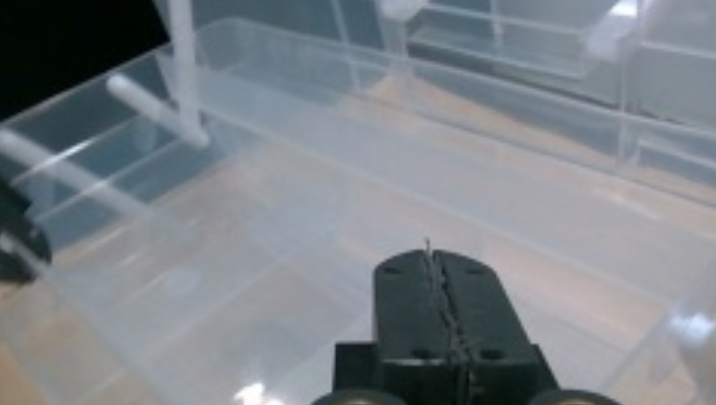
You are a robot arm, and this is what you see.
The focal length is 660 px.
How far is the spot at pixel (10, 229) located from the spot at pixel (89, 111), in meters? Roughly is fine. 0.09 meters
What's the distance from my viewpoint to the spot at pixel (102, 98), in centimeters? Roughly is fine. 31 centimeters
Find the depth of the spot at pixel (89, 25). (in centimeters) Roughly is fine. 112 centimeters
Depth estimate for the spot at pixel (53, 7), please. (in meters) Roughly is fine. 1.08 meters
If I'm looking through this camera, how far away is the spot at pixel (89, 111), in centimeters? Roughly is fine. 31 centimeters
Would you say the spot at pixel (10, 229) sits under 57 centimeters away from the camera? yep
